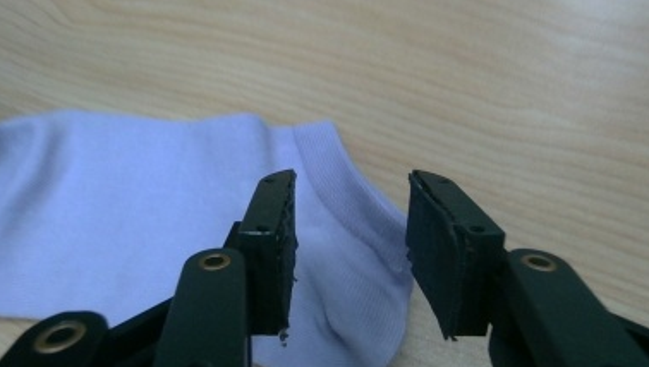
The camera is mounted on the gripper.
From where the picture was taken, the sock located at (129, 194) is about 14 cm away.
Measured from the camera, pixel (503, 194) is 14 cm away.
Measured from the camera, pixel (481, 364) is 11 cm away.
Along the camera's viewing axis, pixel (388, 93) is 17 cm out.
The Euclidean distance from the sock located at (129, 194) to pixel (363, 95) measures 10 cm.
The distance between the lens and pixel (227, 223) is 12 cm.
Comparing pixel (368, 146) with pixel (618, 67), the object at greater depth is pixel (618, 67).
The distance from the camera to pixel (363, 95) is 17 cm.
